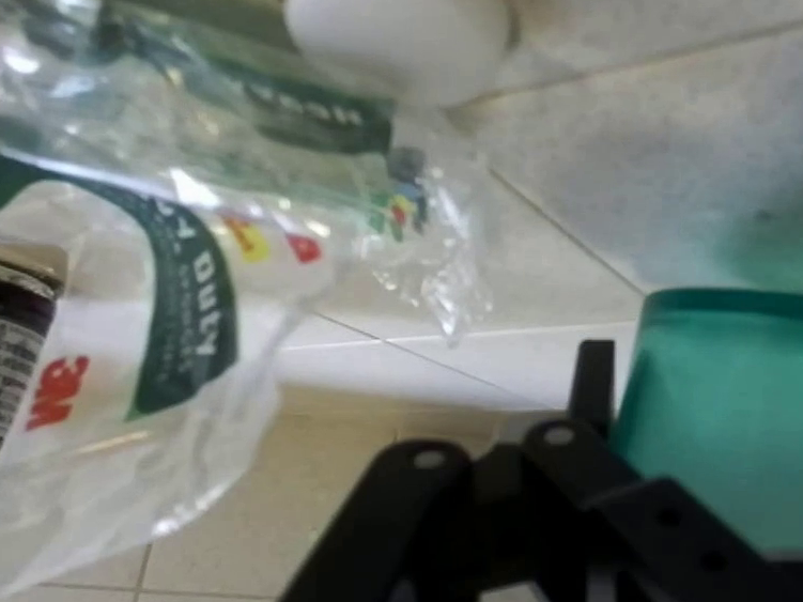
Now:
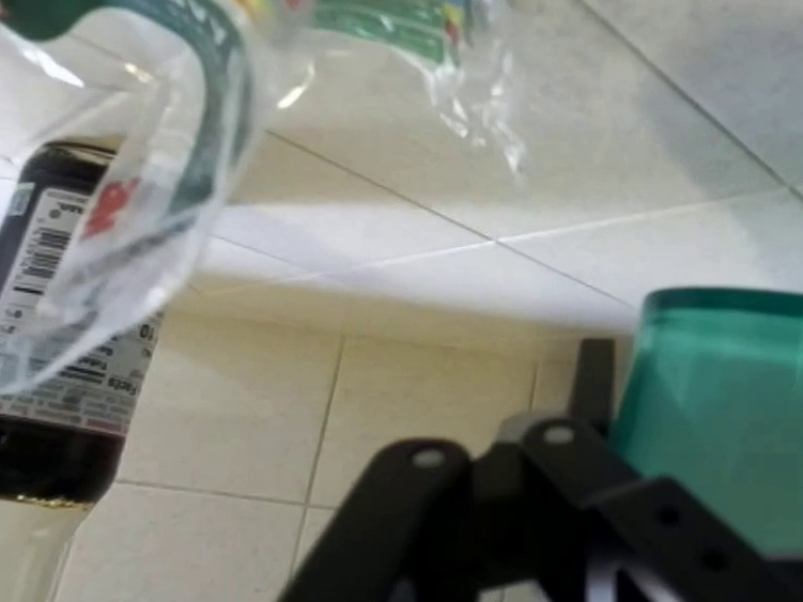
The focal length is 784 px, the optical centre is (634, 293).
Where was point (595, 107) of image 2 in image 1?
[512, 259]
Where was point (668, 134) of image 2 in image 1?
[576, 280]
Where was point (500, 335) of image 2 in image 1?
[365, 408]
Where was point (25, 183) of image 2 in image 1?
out of view
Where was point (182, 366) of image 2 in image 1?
out of view
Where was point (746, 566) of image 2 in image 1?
on the gripper
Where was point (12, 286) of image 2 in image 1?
out of view
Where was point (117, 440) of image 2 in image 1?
out of view
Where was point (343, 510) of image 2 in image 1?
on the gripper
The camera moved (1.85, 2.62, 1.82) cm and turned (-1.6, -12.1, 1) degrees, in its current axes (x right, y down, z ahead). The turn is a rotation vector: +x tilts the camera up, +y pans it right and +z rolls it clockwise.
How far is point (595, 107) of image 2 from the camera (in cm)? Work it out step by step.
In image 1: (512, 259)
Lens distortion: small
Corrected for the turn = (512, 259) rotated by (1.6, 12.1, -1) degrees = (678, 238)
Parallax in y = 238 − 107 = 131 px
Pixels from centre = 238 − 293 = -55 px
Depth = (focal length × move down − pixels from centre × move ahead) / parallax = (784 × 2.62 − (-55) × 1.82) / 131 = (2054.08 − (-100.1)) / 131 = 2154.18 / 131 = 16.4 cm
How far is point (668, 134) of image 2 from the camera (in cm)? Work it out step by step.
In image 1: (576, 280)
Lens distortion: small
Corrected for the turn = (576, 280) rotated by (1.6, 12.1, -1) degrees = (742, 257)
Parallax in y = 257 − 134 = 123 px
Pixels from centre = 257 − 293 = -36 px
Depth = (focal length × move down − pixels from centre × move ahead) / parallax = (784 × 2.62 − (-36) × 1.82) / 123 = (2054.08 − (-65.52)) / 123 = 2119.6 / 123 = 17.2 cm
